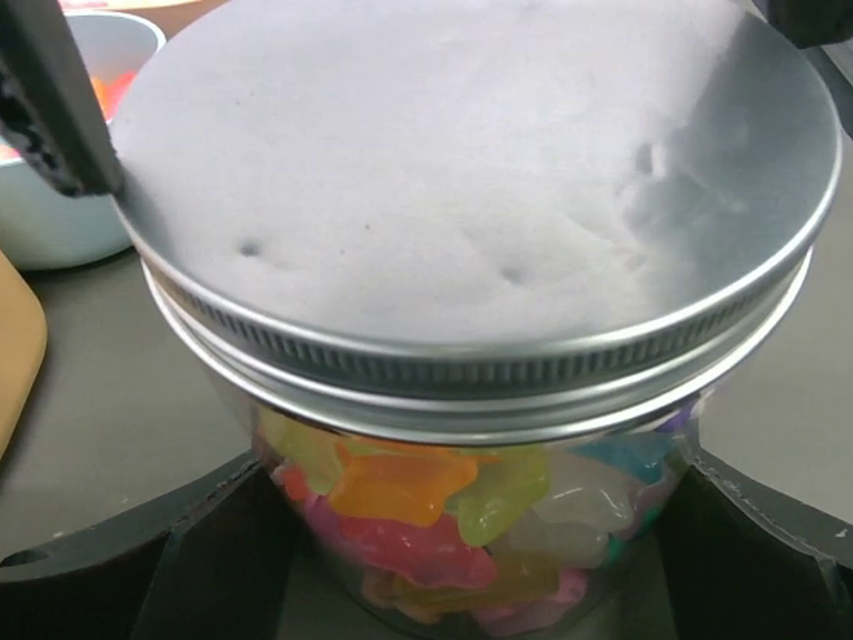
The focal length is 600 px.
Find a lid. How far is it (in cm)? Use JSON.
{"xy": [440, 206], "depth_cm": 5.9}
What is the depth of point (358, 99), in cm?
6.9
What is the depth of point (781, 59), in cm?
7.2
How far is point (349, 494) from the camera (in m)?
0.078
